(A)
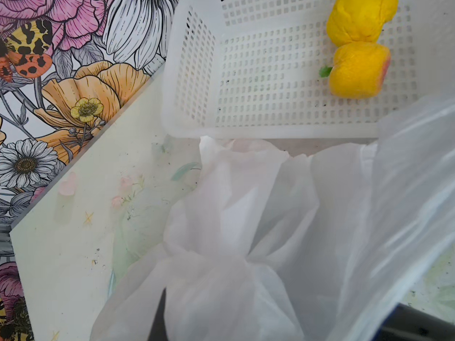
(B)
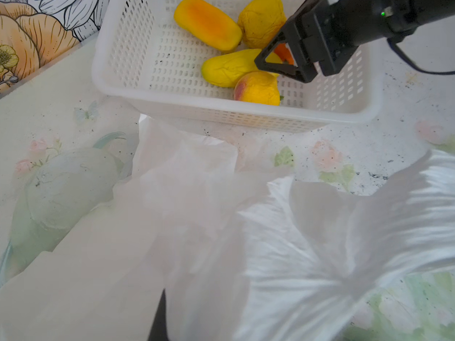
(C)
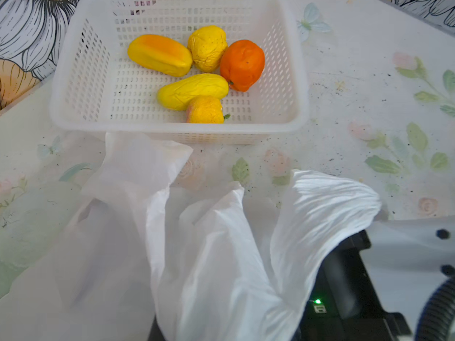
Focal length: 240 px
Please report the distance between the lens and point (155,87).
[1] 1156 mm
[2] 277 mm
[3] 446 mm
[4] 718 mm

[3] 446 mm

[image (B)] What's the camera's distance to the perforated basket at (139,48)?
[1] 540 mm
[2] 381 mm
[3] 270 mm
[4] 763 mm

[2] 381 mm

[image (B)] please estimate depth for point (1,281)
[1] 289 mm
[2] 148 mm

[1] 289 mm

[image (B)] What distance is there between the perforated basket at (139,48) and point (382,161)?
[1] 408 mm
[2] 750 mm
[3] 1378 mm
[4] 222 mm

[1] 408 mm

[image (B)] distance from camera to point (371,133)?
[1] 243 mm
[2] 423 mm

[2] 423 mm

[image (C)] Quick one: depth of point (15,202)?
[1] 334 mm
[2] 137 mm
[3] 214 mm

[1] 334 mm

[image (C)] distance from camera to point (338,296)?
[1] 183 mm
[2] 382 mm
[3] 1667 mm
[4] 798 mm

[1] 183 mm

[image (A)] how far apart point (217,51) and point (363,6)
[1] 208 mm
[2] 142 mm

[1] 208 mm

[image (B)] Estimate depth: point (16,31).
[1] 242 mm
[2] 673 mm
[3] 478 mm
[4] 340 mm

[4] 340 mm

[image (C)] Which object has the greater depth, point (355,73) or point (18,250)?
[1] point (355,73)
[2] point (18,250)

[1] point (355,73)

